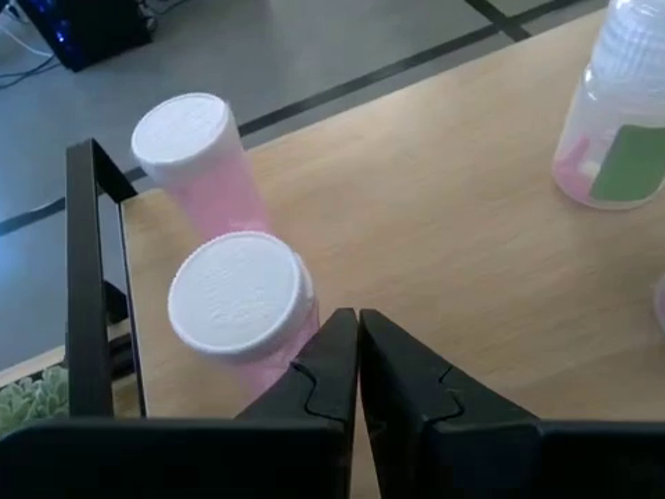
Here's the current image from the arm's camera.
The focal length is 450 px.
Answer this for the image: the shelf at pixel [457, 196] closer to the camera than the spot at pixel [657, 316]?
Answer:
no
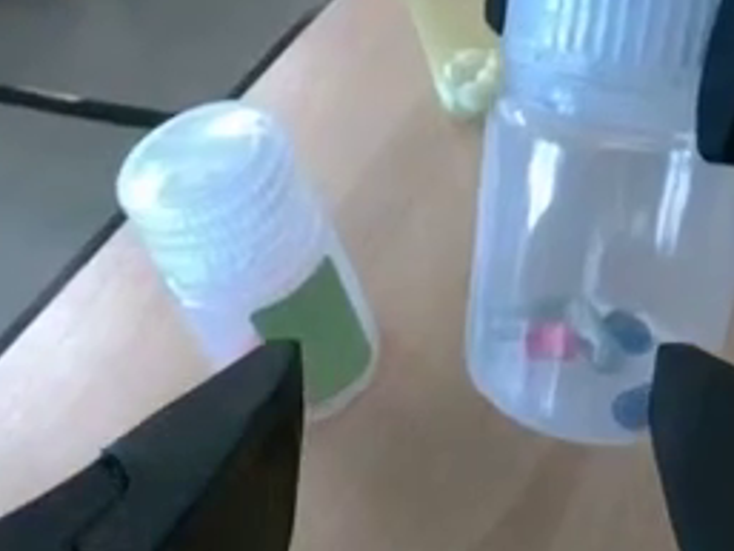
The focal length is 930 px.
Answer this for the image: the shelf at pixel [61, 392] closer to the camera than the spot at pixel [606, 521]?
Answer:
no
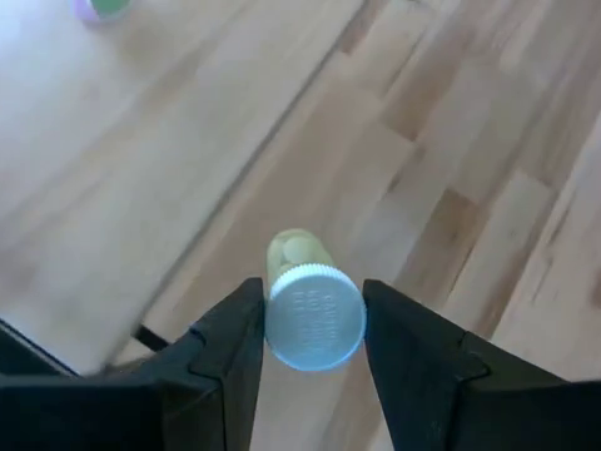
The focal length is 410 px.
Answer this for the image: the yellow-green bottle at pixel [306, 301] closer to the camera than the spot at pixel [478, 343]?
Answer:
no
